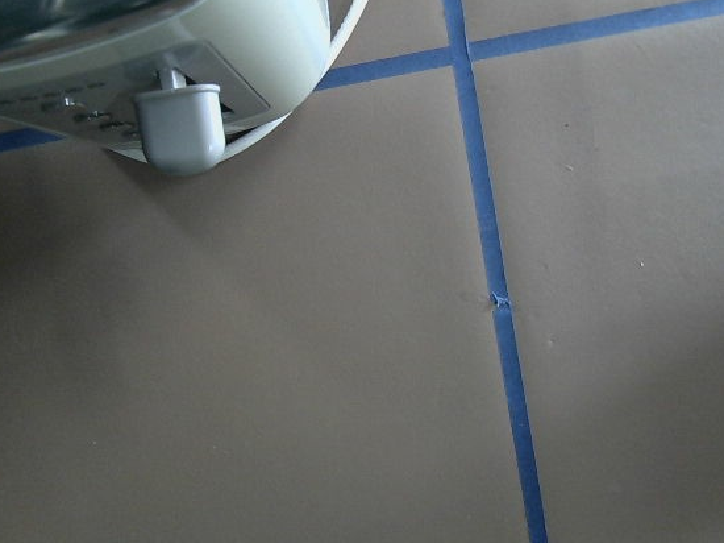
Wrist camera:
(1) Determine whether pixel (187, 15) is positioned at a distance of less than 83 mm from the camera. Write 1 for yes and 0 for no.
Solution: 0
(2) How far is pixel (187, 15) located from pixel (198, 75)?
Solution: 47 mm
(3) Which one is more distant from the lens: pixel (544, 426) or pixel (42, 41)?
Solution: pixel (544, 426)
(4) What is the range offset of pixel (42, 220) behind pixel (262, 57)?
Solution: 121 mm
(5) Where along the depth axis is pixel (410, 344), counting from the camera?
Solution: 334 mm
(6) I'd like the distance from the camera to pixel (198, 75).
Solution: 205 mm
